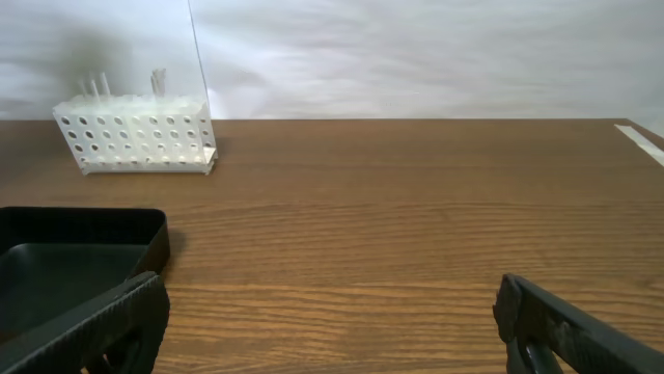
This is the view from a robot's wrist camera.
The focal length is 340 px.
With respect to the fingertips, the white perforated plastic rack at (132,133) shows up on the left side of the frame.
the location of the black plastic tray at (75,249) relative to the white perforated plastic rack at (132,133), in camera left/right, up/down, forward/back: 0 cm left, 13 cm down and 9 cm back
